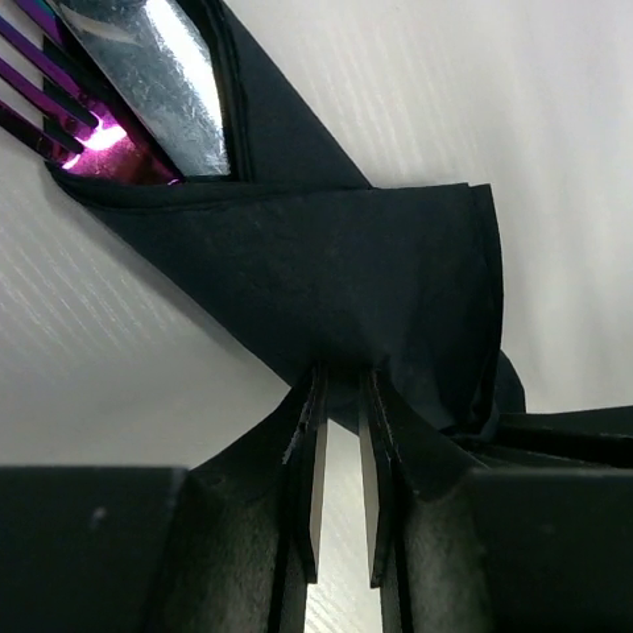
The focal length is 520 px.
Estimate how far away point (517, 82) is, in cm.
20.2
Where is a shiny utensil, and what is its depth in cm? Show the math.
Position in the image: (92, 137)
Endpoints: (18, 138), (76, 63)
Apparent size = √((76 - 18)² + (138 - 63)²) = 95 px
Physical size ≈ 2.0 cm
Depth = focal length · physical size / apparent size = 520 · 2.0 / 95 = 10.9 cm
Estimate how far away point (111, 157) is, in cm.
11.7
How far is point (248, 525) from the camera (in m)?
0.048
